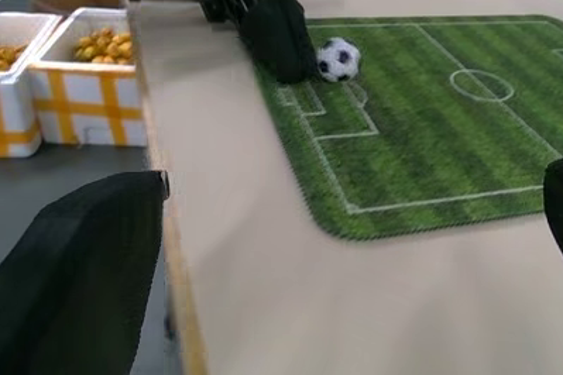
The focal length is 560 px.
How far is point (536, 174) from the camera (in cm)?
22.9
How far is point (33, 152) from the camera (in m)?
1.439
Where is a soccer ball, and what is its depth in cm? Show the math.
Location: (339, 57)
Edge pixels: (339, 38), (339, 81)
Span in the image = 81 - 38 = 43 px
Physical span ≈ 2.1 cm
Depth = focal length * physical span / span in the image = 560 * 2.1 / 43 = 27.3 cm
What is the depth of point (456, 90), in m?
0.286
